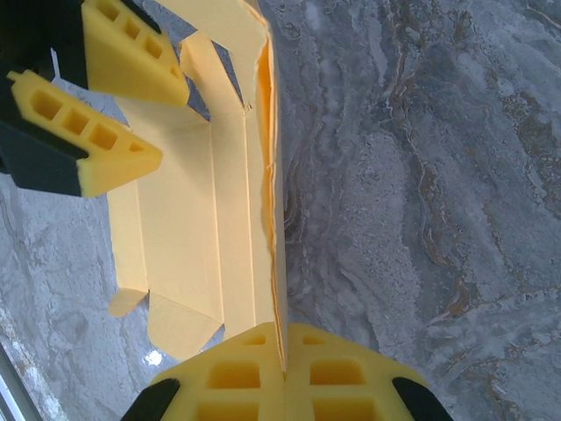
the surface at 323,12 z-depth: 334 millimetres
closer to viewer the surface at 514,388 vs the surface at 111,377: the surface at 514,388
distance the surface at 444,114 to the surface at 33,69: 296 millimetres
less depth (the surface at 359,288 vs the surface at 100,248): the surface at 359,288
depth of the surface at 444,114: 296 millimetres
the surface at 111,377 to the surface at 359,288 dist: 238 millimetres
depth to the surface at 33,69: 174 millimetres
